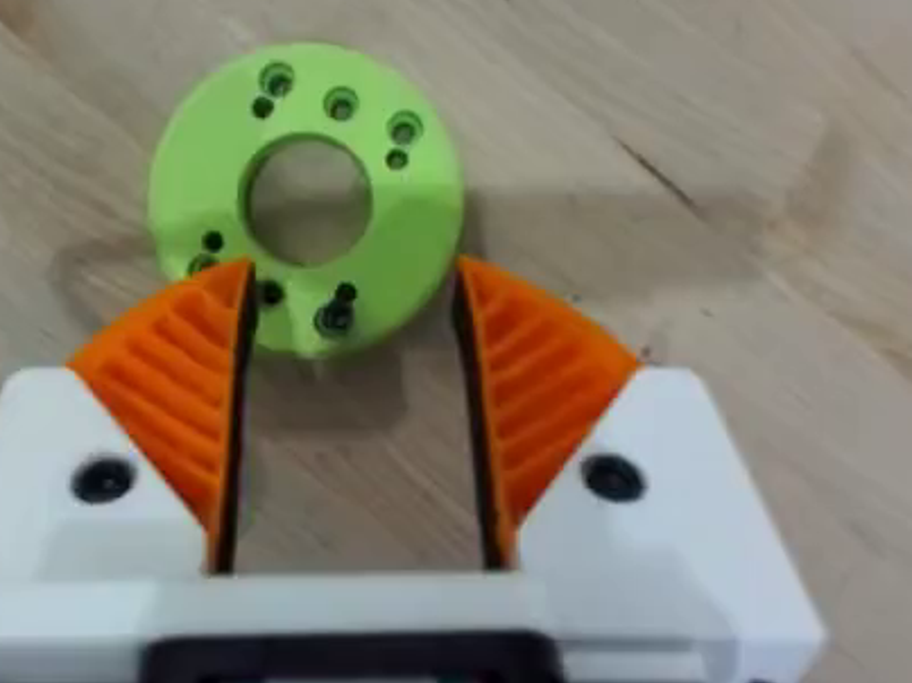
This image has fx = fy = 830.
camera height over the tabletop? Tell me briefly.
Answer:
The camera is at 25.2 cm.
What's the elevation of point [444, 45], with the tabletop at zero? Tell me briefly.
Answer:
Its height is 0.0 cm.
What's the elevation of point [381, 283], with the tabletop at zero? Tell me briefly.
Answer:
Its height is 2.0 cm.
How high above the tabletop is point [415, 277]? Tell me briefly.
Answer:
It's 1.9 cm up.
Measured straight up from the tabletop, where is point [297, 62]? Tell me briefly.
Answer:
It's 2.0 cm up.
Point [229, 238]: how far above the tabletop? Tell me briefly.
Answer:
Its height is 2.0 cm.
